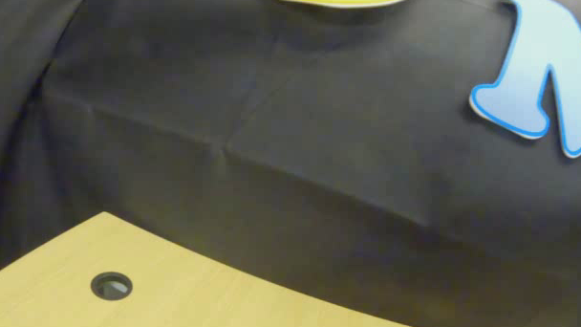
Input: How far is the point at <180, 133> from where the picture was taken?
A) 879 mm
B) 501 mm
Output: B
Input: Given the point at <100, 205> and the point at <364, 9>, return the one farther from the camera.
A) the point at <100, 205>
B) the point at <364, 9>
Output: A
Input: Quick one: the point at <139, 25> nearer the lens than the point at <390, 159>?
A) Yes
B) No
Output: B
